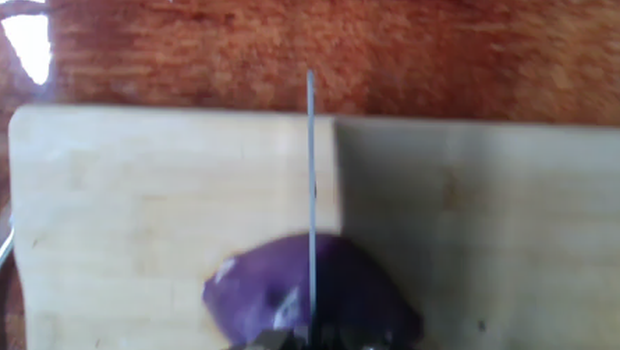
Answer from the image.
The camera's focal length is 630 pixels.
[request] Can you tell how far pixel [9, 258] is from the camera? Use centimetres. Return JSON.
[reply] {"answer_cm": 32.8}
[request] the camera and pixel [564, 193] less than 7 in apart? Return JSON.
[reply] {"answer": false}
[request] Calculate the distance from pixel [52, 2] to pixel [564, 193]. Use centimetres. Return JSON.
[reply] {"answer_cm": 26.1}
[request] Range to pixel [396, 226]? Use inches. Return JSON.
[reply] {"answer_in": 11.8}
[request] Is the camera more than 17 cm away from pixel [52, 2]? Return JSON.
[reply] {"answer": true}
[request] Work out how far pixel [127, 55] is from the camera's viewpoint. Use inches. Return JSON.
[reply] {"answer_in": 12.2}
